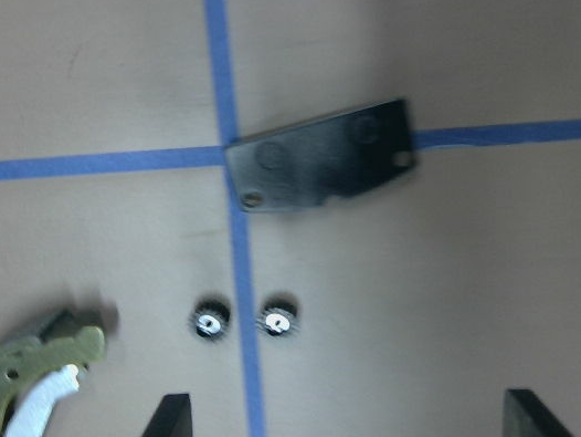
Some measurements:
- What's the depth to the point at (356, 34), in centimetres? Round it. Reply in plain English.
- The camera sees the point at (356, 34) at a depth of 24 centimetres.
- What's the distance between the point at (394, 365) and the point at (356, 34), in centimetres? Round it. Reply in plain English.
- In the real scene, the point at (394, 365) and the point at (356, 34) are separated by 18 centimetres, point to point.
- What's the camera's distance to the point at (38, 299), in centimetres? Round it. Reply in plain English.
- The camera is separated from the point at (38, 299) by 28 centimetres.
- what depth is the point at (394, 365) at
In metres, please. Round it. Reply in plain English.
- The point at (394, 365) appears at a camera distance of 0.29 metres.
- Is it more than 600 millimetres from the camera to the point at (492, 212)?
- no
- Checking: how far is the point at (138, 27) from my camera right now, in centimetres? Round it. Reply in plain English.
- The point at (138, 27) appears at a camera distance of 24 centimetres.
